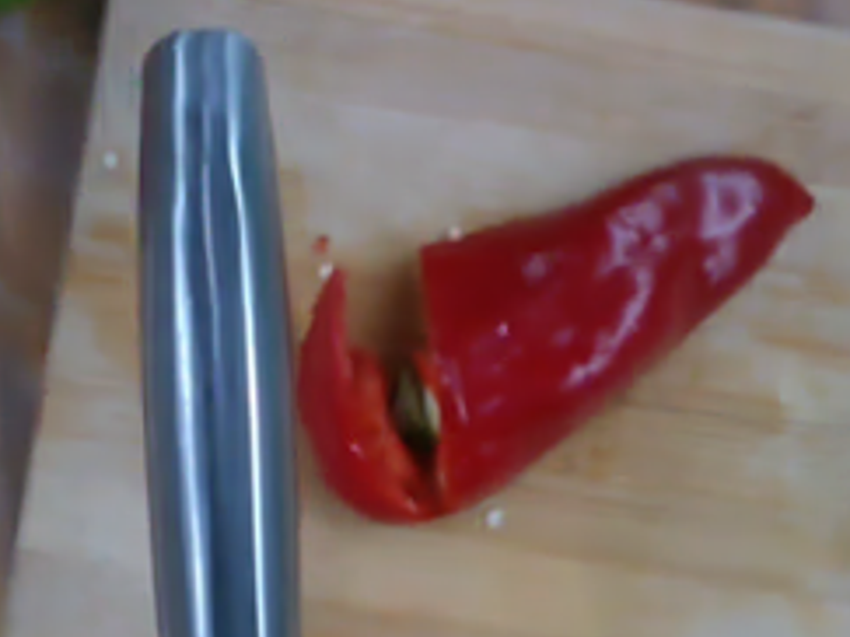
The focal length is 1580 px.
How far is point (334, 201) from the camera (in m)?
0.388
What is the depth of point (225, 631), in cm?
15.3
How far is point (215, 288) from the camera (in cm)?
15.5
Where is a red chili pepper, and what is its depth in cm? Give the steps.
Location: (564, 299)
Opposite edges: (528, 219), (591, 415)
Size in the image = √((591 - 528)² + (415 - 219)²) = 206 px
Actual size ≈ 5.0 cm
Depth = focal length × actual size / size in the image = 1580 × 5.0 / 206 = 38.3 cm
